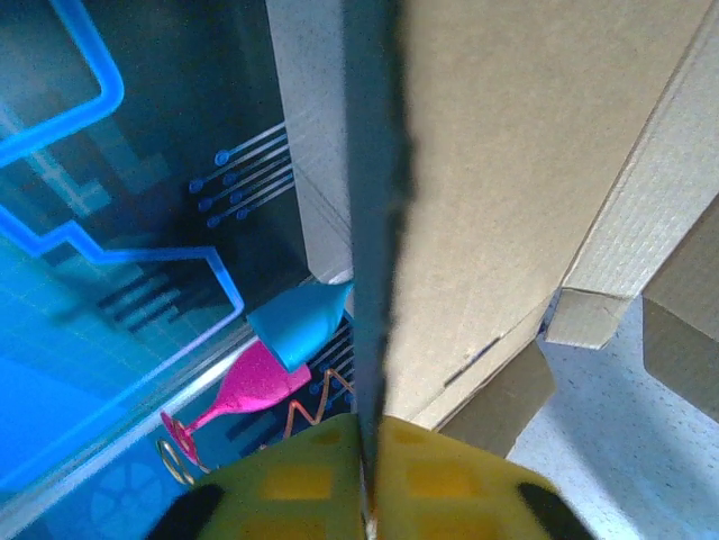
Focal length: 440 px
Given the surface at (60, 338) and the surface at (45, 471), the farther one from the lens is the surface at (45, 471).
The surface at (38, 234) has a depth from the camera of 41 centimetres.
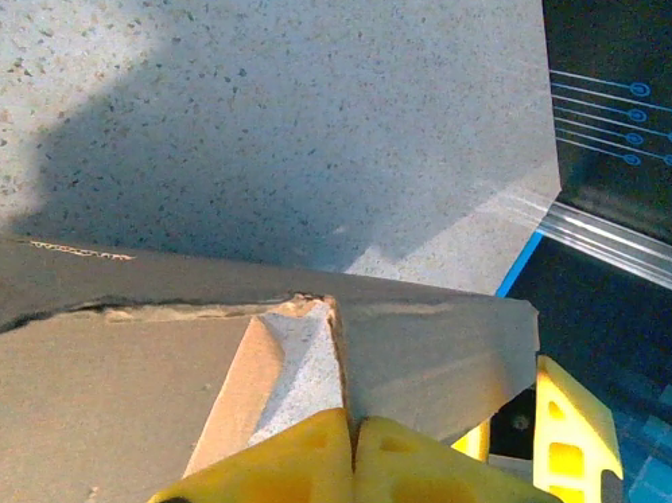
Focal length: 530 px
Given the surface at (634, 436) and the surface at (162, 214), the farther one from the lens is the surface at (634, 436).
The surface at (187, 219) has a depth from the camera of 27 centimetres.
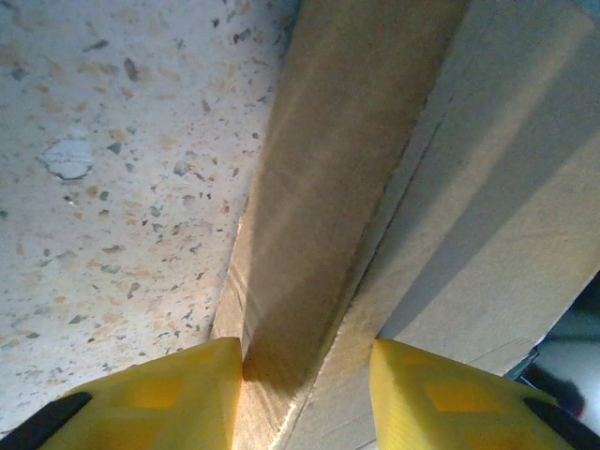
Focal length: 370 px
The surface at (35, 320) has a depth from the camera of 8 centimetres.
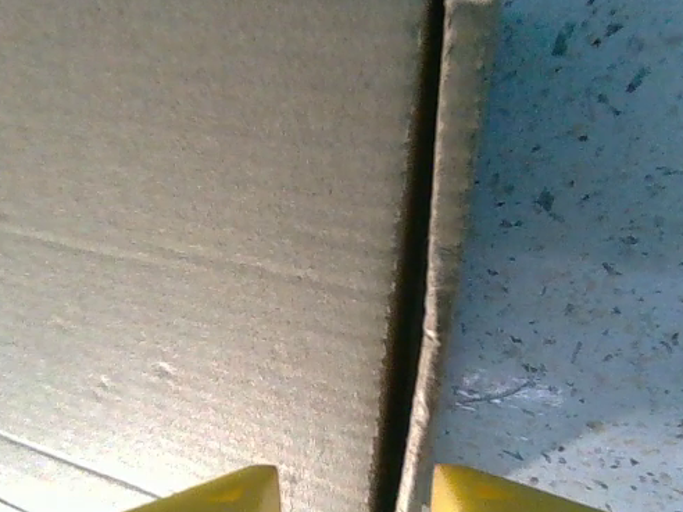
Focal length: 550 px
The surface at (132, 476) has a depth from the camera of 18 centimetres.
